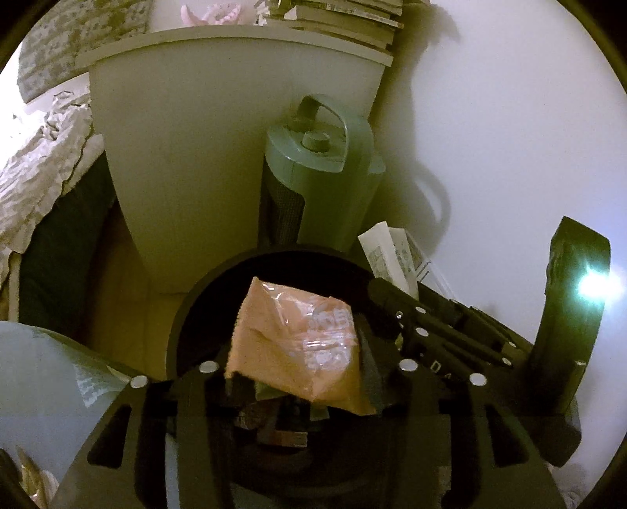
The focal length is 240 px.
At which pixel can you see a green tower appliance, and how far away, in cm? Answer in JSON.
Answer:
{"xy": [317, 176], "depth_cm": 29.5}

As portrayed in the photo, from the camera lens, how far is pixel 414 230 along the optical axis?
1.405 ft

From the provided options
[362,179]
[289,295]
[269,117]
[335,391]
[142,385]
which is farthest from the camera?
[269,117]

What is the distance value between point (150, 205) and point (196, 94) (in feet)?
0.89

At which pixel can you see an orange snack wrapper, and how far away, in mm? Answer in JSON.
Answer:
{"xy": [297, 336], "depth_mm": 105}

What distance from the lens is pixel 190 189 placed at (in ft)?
1.51

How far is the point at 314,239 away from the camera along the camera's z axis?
39.0 centimetres

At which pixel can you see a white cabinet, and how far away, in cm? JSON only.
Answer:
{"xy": [195, 156], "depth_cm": 40.8}

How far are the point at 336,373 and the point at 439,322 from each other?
66mm

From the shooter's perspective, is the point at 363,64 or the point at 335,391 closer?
the point at 335,391

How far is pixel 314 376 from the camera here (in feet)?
0.30

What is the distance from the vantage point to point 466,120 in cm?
27.0

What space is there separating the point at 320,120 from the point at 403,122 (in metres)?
0.17

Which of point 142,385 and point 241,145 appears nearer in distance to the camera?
point 142,385

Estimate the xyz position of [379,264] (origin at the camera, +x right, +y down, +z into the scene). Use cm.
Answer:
(5.4, 0.2, 17.9)

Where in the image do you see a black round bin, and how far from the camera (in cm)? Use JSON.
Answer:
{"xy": [188, 313], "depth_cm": 21.0}

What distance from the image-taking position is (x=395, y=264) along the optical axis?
0.17m

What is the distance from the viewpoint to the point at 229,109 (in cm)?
35.9

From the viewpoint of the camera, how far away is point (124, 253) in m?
0.75

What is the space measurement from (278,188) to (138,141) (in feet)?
1.01

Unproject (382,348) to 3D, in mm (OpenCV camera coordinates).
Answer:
(30, 35, 90)
